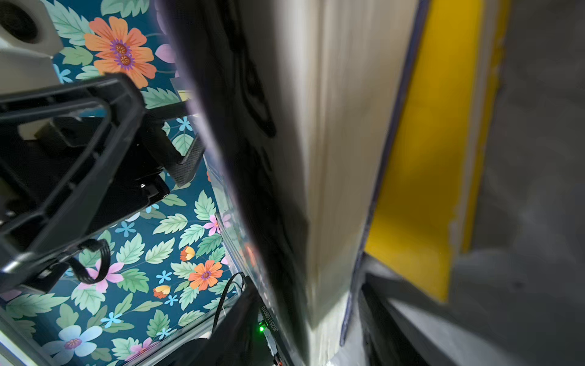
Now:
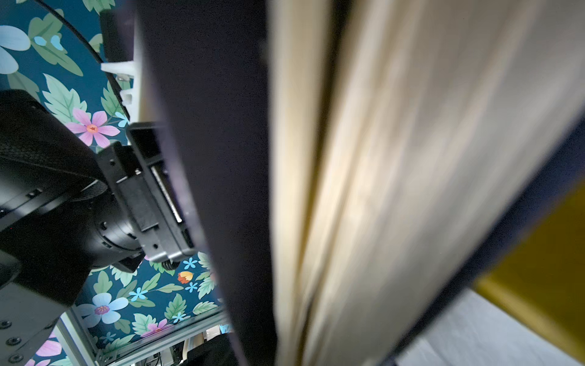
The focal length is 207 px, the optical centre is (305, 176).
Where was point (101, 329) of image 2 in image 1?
[77, 363]
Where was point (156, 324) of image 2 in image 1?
[140, 345]
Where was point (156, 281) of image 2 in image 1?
[130, 302]
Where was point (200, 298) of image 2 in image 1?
[184, 309]
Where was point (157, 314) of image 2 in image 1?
[139, 335]
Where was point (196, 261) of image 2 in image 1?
[171, 273]
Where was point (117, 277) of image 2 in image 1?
[82, 307]
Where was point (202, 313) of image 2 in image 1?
[189, 323]
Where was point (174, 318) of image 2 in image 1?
[159, 334]
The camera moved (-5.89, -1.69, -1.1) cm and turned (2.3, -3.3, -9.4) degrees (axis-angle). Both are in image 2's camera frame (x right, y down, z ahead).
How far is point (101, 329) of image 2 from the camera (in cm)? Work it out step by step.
Match in image 1: (77, 363)
Lens distortion: small, but non-square pixels can throw off triangulation
Depth by eye ~ 49.6 cm
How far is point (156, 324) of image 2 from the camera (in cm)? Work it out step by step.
Match in image 1: (140, 345)
Lens distortion: small, but non-square pixels can throw off triangulation
Depth by eye ~ 56.0 cm
